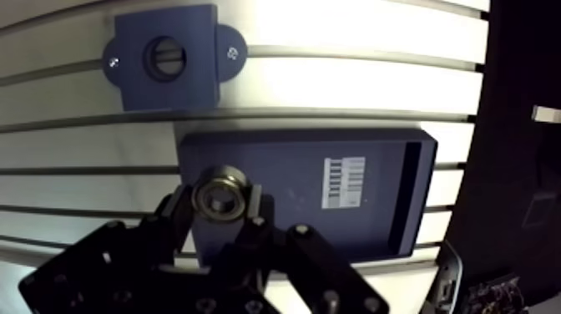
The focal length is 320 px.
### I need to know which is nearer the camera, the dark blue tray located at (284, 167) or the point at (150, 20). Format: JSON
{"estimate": "point at (150, 20)"}

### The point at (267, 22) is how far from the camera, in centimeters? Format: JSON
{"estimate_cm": 22.3}

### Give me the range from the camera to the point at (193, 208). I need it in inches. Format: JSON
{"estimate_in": 7.0}

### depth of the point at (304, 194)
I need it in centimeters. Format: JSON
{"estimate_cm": 28.2}

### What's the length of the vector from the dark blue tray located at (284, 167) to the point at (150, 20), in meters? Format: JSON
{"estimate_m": 0.159}

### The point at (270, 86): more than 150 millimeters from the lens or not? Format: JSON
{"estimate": true}

